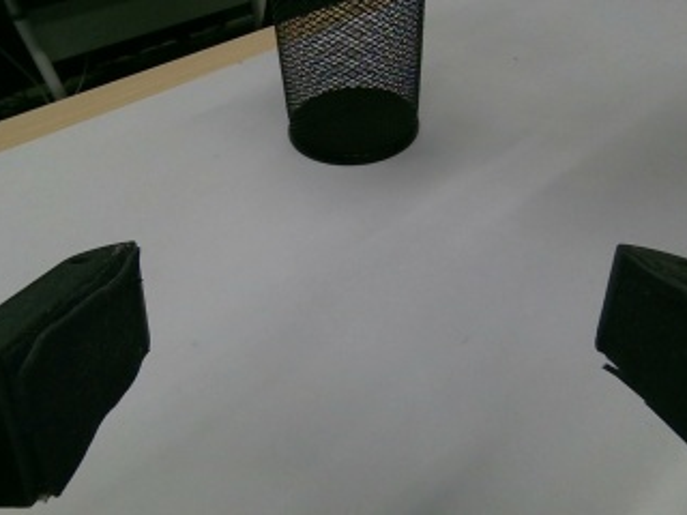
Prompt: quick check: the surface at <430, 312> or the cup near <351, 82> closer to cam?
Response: the surface at <430, 312>

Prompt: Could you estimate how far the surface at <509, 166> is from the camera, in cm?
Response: 26.7 cm

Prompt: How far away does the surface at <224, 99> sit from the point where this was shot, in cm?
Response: 34.1 cm

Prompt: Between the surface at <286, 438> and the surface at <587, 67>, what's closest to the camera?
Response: the surface at <286, 438>

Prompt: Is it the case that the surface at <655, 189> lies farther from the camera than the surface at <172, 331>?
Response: yep

